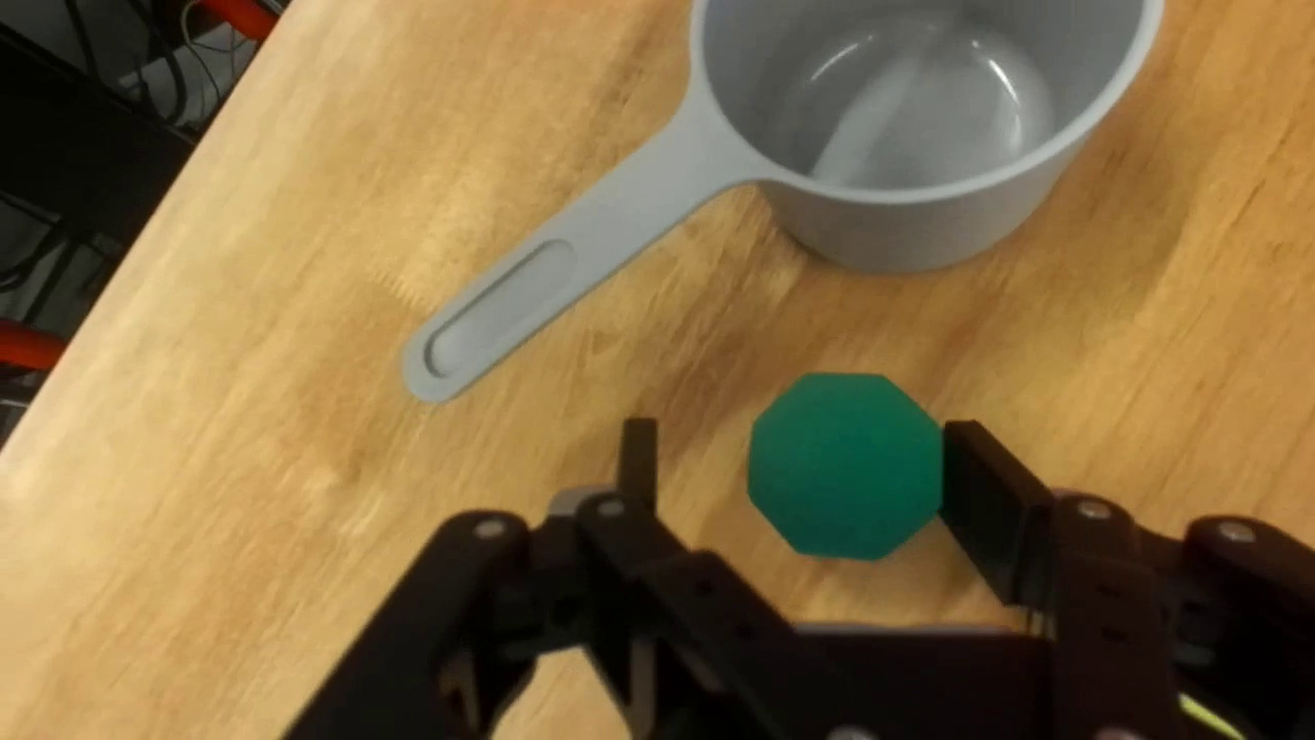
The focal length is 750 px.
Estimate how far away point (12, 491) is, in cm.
26.4
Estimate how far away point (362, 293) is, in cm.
24.0
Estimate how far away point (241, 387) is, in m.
0.245
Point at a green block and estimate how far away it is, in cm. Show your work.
Location: (847, 438)
Edges: (748, 460), (942, 471)
Span in the image = √((942 − 748)² + (471 − 460)²) = 194 px
True span ≈ 3.7 cm
Distance = focal length × true span ÷ span in the image = 750 × 3.7 ÷ 194 = 14.3 cm
